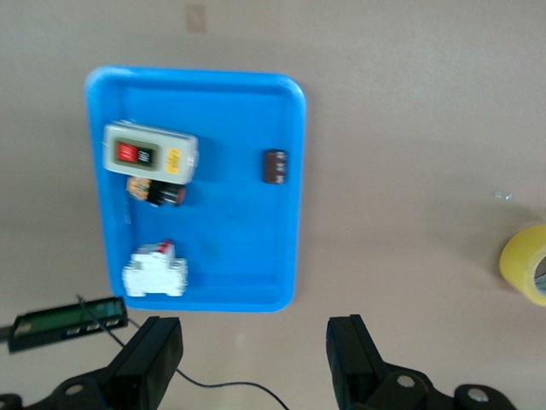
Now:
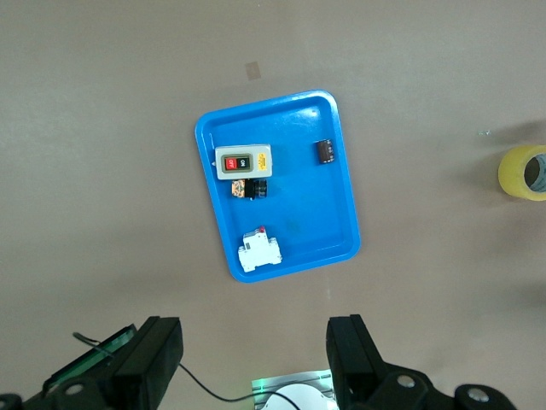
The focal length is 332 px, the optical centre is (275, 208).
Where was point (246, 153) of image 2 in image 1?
[152, 143]
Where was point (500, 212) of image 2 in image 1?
[487, 299]
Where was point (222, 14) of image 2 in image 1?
out of view
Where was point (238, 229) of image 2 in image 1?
[135, 236]
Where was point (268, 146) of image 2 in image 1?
[190, 140]
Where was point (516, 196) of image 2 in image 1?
[515, 286]
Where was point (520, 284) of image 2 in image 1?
[481, 384]
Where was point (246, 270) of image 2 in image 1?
[130, 294]
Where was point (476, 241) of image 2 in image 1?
[444, 325]
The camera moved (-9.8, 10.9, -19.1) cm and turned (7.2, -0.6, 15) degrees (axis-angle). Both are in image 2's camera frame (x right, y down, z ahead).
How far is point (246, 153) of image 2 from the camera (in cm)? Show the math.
Same point in image 1: (152, 143)
Lens distortion: small
Corrected for the turn = (152, 143) rotated by (-7.2, 0.6, -15) degrees = (150, 218)
Disparity in x = 150 - 246 = -96 px
Pixels from centre = 150 - 275 = -125 px
Depth = (focal length * move right - pixels from centre * move ahead) / disparity = (332 * (-9.8) - (-125) * (-19.1)) / (-96) = (-3253.6 - 2387.5) / (-96) = -5641.1 / (-96) = 58.8 cm
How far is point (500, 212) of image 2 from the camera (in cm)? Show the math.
Same point in image 1: (487, 299)
Lens distortion: small
Corrected for the turn = (487, 299) rotated by (-7.2, 0.6, -15) degrees = (522, 284)
Disparity in y = 284 - 212 = 72 px
Pixels from centre = 284 - 208 = 76 px
Depth = (focal length * move down - pixels from centre * move ahead) / disparity = (332 * 10.9 - 76 * (-19.1)) / 72 = (3618.8 - (-1451.6)) / 72 = 5070.4 / 72 = 70.4 cm
